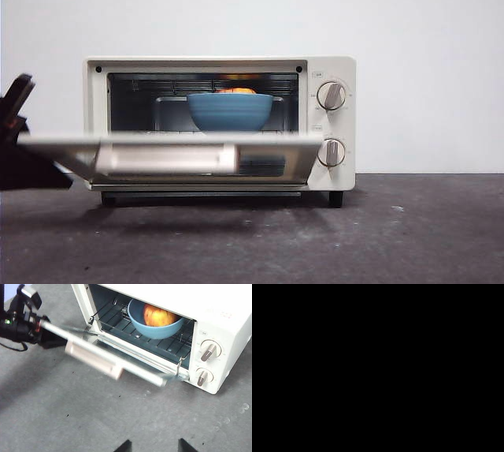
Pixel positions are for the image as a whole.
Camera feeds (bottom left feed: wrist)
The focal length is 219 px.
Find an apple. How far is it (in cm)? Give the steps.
Location: (158, 314)
Edge pixels: (143, 313), (172, 323)
Span in the image = sqrt((172 - 143)^2 + (323 - 313)^2) = 31 px
True span ≈ 6.1 cm
Distance = focal length * true span / span in the image = 219 * 6.1 / 31 = 43.1 cm
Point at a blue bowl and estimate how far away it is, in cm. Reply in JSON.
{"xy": [157, 332], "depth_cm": 42.1}
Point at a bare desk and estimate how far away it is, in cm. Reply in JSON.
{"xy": [155, 419], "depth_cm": 47.9}
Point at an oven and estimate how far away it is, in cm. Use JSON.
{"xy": [223, 321], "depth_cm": 33.6}
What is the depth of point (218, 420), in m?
0.472
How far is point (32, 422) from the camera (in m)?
0.487
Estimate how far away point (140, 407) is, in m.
0.497
